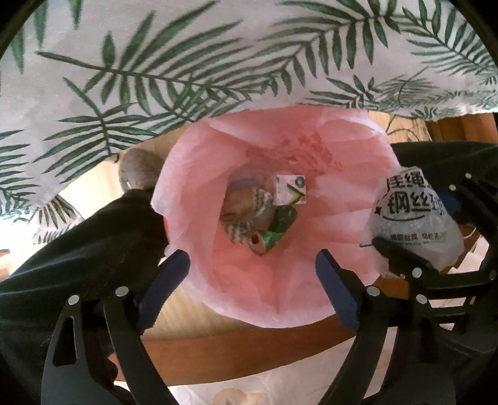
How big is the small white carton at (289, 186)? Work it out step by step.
True span ≈ 6.6 cm
Opposite edges: (289, 174), (290, 205)
Span in the image = sqrt((290 - 289)^2 + (205 - 174)^2) = 31 px
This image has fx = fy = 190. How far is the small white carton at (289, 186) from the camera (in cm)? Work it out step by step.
Distance = focal length * true span / span in the image = 190 * 6.6 / 31 = 40.5 cm
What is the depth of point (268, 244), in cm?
37.7
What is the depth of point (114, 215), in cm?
22.5
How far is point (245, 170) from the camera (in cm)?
39.1
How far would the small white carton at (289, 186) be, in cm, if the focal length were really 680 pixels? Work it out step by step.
Distance = focal length * true span / span in the image = 680 * 6.6 / 31 = 144.8 cm
